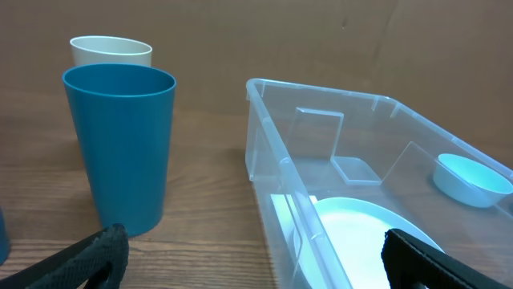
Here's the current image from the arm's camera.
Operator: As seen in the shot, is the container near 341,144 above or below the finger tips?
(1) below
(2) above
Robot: (2)
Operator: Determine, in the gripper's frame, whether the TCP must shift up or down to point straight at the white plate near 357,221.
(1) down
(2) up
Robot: (1)
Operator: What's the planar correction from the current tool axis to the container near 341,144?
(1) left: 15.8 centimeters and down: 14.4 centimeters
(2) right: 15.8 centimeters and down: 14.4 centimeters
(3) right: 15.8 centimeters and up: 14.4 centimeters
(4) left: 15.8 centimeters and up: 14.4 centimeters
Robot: (2)
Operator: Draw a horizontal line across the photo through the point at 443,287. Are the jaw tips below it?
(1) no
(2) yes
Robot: (1)
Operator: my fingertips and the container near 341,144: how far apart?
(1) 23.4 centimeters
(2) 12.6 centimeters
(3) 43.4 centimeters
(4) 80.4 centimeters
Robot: (3)
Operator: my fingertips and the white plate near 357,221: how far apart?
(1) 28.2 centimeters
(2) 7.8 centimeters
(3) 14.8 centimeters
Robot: (1)
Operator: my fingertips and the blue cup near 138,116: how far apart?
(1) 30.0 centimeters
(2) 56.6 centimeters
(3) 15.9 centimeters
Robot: (3)
